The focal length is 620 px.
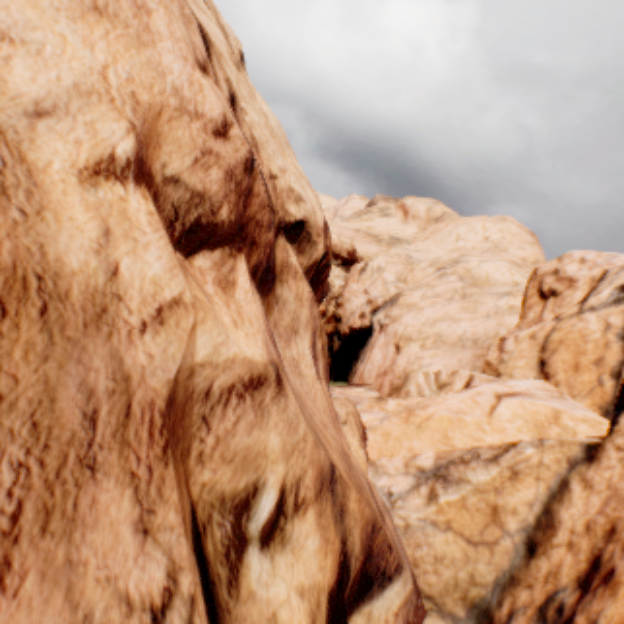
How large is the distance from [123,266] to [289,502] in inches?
93.6

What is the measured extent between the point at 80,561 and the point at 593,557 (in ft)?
43.7

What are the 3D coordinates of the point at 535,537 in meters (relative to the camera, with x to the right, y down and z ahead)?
(5.44, 5.36, 16.18)

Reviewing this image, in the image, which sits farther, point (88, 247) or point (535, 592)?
point (535, 592)

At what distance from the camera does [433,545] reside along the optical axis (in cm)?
1708

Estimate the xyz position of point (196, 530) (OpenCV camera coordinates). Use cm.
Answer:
(-72, 131, 407)

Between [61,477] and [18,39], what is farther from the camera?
[18,39]

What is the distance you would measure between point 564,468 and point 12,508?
16116 millimetres

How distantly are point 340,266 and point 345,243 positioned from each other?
6.04ft

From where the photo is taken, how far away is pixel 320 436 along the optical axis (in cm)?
580

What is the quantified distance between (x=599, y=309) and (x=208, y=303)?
24861 mm

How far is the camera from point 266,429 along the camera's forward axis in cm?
485

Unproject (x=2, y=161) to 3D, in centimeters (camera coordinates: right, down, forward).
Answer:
(-158, -78, 307)

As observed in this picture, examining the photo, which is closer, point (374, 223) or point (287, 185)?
point (287, 185)

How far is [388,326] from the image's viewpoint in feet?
120

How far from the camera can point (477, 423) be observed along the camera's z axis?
23.8m

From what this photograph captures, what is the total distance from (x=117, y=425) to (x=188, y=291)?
123cm

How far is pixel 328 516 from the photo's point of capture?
5.57 metres

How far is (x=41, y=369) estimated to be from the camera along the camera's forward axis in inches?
114

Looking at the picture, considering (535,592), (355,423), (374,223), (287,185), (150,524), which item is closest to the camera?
(150,524)

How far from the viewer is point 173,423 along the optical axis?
3911 mm

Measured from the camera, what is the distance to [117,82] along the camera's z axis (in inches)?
167

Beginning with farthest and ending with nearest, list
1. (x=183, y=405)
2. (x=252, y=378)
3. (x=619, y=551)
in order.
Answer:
(x=619, y=551), (x=252, y=378), (x=183, y=405)
